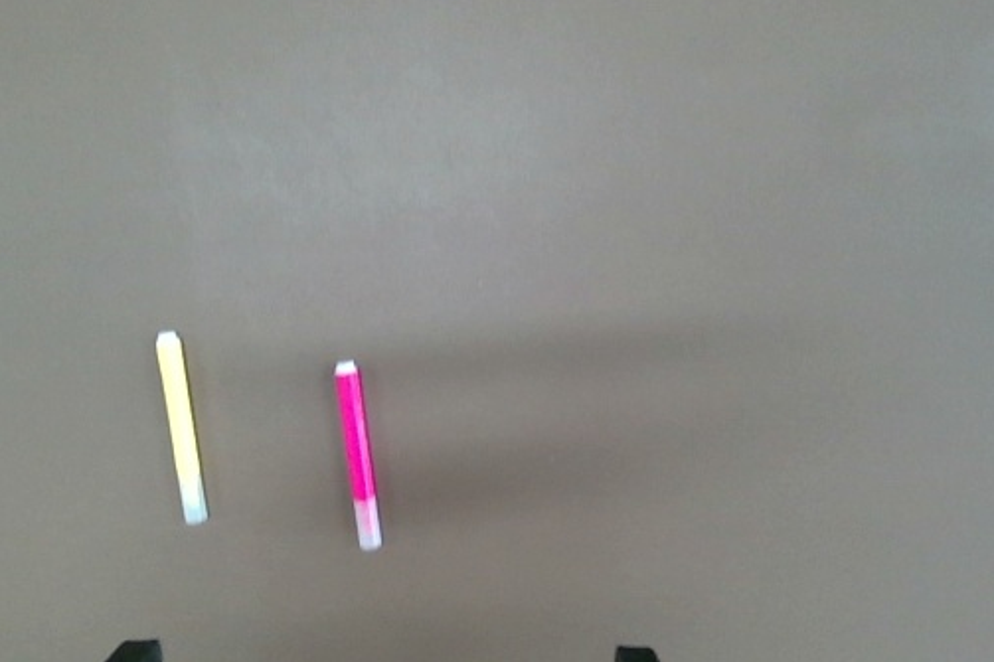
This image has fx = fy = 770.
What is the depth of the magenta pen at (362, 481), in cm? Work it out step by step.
Actual span ≈ 13.6 cm
Edge pixels: (345, 360), (372, 550)
Span in pixels = √((372 - 345)² + (550 - 360)²) = 192 px
Distance from the camera = focal length × actual span / span in pixels = 770 × 13.6 / 192 = 54.5 cm
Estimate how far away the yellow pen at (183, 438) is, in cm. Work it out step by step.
Actual span ≈ 13.7 cm
Edge pixels: (167, 330), (197, 524)
Span in pixels = √((197 - 167)² + (524 - 330)²) = 196 px
Distance from the camera = focal length × actual span / span in pixels = 770 × 13.7 / 196 = 53.8 cm
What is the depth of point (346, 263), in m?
0.517
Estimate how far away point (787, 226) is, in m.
0.520
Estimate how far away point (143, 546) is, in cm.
54.3
